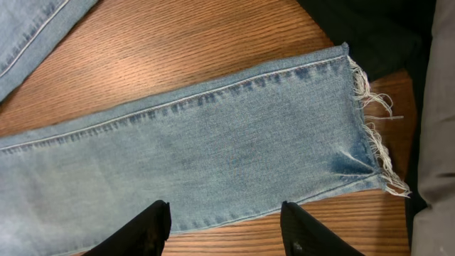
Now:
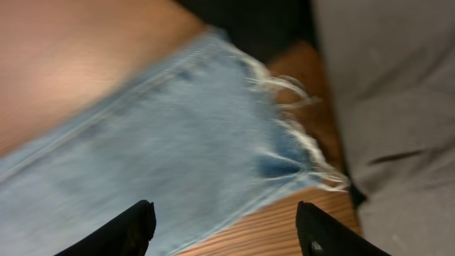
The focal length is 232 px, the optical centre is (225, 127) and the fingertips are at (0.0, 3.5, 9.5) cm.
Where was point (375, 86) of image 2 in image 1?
out of view
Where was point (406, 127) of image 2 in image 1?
out of view
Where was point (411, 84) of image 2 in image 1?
out of view
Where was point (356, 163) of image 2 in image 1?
[427, 174]
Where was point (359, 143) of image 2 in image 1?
[435, 156]
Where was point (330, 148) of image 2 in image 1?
[398, 161]
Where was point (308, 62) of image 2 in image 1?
[404, 89]
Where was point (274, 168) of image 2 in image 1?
[347, 167]
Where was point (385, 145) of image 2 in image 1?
out of view
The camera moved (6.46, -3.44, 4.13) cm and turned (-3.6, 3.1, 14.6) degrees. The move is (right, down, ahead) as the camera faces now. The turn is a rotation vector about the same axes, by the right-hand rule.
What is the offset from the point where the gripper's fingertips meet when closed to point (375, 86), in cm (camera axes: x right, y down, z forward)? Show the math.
Same point in image 1: out of view, so can't triangulate
Depth ≈ 10.9 cm
Right of the camera = (x - centre x) * depth / focal length = (375 - 225) * 10.9 / 232 = 7.0 cm
Down from the camera = (y - centre y) * depth / focal length = (86 - 127) * 10.9 / 232 = -1.9 cm
From the fingertips = (right, down, depth) - fingertips = (7.0, -1.9, 10.9) - (0.0, 3.5, 9.5) = (7.0, -5.4, 1.4) cm
Between the fingers? no
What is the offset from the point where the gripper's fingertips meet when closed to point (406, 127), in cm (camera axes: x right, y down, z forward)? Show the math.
Same point in image 1: out of view, so can't triangulate
Depth ≈ 11.6 cm
Right of the camera ≈ 9.2 cm
Down from the camera ≈ 0.0 cm
From the fingertips = (right, down, depth) - fingertips = (9.2, 0.0, 11.6) - (0.0, 3.5, 9.5) = (9.2, -3.5, 2.1) cm
Between the fingers? no
